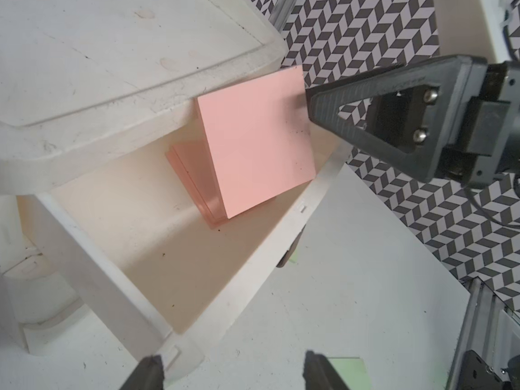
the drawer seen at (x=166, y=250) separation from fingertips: 13cm
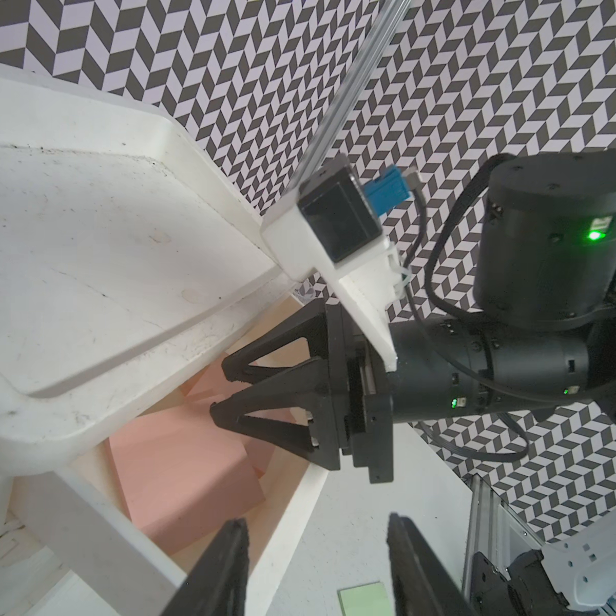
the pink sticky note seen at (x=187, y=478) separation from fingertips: 16cm
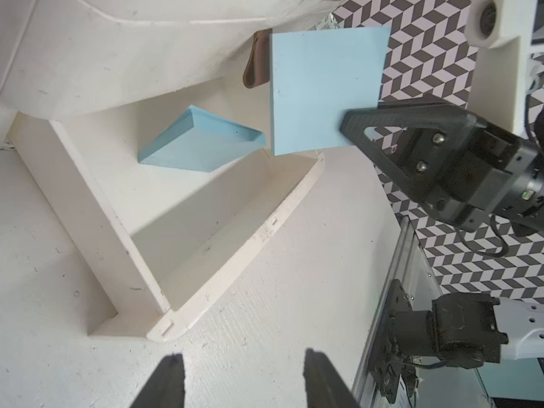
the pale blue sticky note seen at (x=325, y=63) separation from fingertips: 19cm
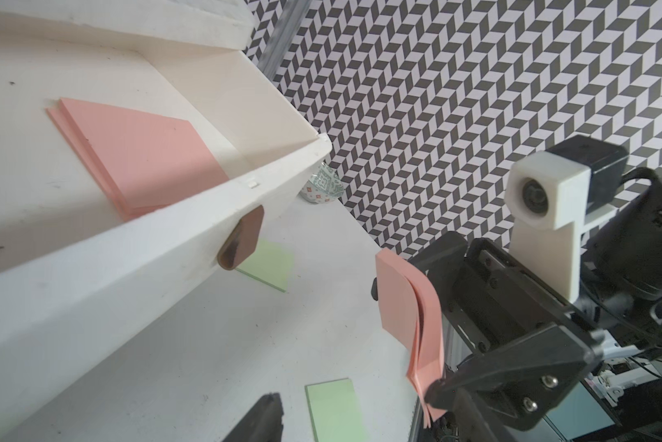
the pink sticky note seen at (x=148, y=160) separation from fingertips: 18cm
